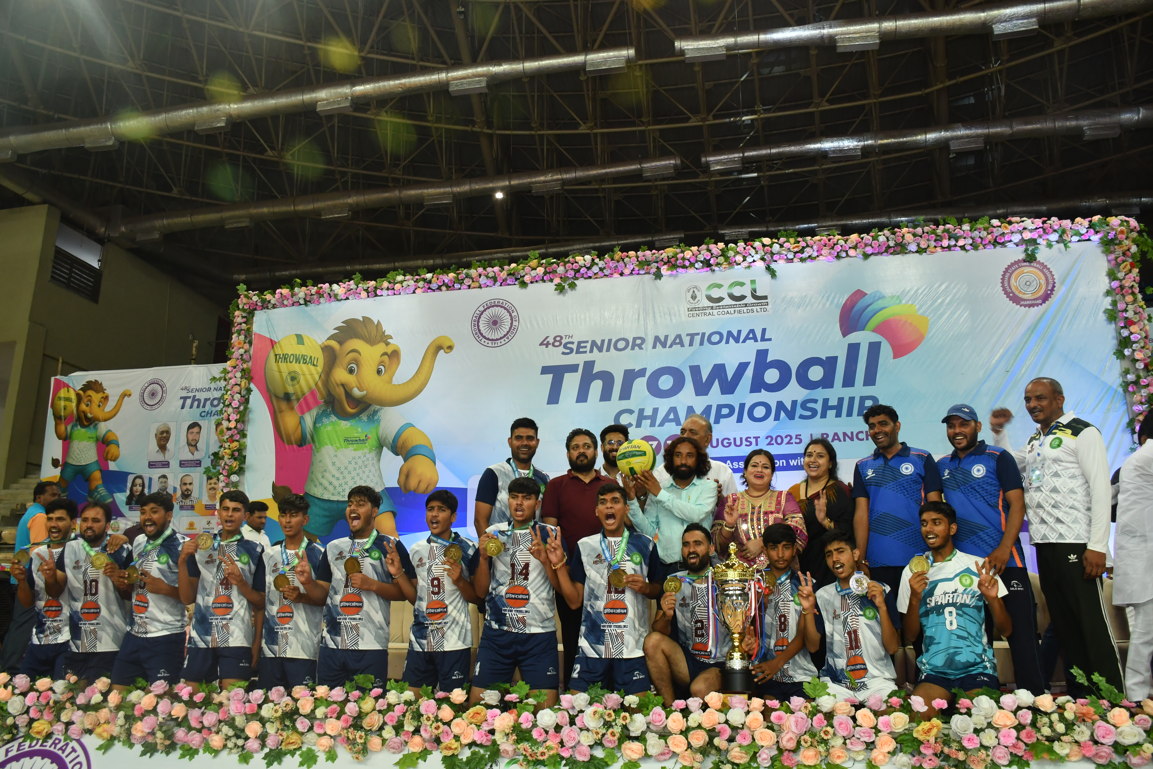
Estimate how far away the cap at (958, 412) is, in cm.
485.0
